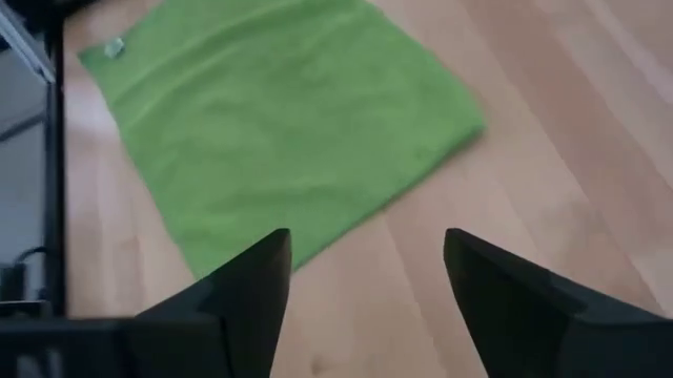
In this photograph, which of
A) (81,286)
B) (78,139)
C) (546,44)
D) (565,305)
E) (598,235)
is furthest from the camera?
(78,139)

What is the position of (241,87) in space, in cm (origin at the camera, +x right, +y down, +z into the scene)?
(-10.0, -10.8, 35.9)

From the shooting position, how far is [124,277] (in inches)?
12.88

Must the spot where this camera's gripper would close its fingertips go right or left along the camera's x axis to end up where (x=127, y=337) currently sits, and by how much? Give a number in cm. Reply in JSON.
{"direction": "left", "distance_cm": 3.4}

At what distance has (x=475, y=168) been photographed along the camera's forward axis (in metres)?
0.269

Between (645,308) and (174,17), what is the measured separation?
533 mm

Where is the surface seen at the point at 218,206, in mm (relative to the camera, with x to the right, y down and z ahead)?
(-112, 16, 323)

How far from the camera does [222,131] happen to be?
34.8 cm

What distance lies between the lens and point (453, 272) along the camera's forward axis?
0.097 meters

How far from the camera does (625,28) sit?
27.1 cm

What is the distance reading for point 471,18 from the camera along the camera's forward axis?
12.23 inches

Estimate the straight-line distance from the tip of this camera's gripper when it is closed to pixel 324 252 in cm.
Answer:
17.7

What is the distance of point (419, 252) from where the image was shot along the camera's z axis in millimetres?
262

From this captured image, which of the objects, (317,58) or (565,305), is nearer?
(565,305)

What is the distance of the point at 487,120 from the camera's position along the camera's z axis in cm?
27.8

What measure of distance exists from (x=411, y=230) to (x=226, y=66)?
26.6 cm

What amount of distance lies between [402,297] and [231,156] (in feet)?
0.676

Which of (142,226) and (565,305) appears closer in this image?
(565,305)

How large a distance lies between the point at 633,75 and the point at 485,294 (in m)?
0.286

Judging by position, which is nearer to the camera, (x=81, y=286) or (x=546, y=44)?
(x=546, y=44)

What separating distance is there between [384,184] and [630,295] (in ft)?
0.592

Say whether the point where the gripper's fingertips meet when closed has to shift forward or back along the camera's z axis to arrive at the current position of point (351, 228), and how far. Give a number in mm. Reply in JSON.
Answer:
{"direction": "forward", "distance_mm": 173}

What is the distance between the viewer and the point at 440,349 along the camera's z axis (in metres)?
0.239

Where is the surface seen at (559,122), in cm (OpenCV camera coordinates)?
(17.4, -5.3, 26.3)

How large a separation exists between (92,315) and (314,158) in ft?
0.863

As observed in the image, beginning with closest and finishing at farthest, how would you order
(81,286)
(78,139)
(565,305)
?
(565,305)
(81,286)
(78,139)

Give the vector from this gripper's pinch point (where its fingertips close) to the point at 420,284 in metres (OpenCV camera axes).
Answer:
(0.052, 0.052, 0.146)
